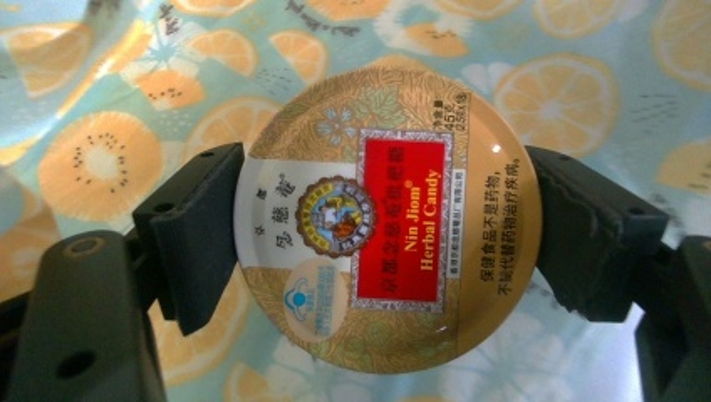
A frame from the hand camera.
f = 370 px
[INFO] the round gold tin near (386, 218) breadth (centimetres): 6.2
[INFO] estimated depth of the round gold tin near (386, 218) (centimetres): 7.3
